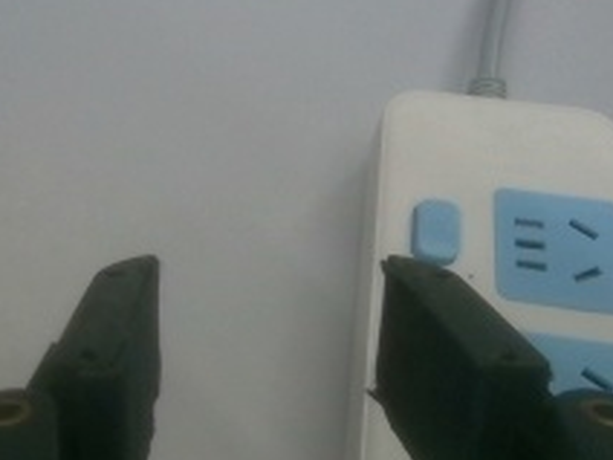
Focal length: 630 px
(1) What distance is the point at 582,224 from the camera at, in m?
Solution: Around 0.181 meters.
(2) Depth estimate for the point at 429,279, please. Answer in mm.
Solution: Depth: 96 millimeters.
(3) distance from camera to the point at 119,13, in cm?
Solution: Its depth is about 24.2 centimeters.
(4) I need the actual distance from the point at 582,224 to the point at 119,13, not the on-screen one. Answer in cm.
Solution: Close to 17.9 centimeters.
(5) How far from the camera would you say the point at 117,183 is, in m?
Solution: It's 0.206 meters away.
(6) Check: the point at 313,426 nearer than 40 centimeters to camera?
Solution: yes
